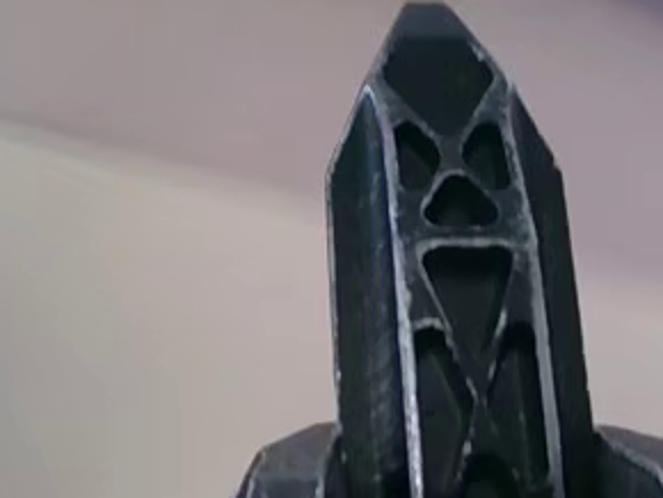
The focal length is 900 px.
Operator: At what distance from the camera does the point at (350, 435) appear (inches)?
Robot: Roughly 3.6 in
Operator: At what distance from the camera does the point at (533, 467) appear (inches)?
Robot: Roughly 3.4 in
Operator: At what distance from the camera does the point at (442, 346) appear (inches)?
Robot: Roughly 3.6 in
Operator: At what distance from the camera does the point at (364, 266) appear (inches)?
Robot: Roughly 3.9 in
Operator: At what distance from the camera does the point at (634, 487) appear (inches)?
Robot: Roughly 3.0 in
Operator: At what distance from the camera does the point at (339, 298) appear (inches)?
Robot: Roughly 3.9 in
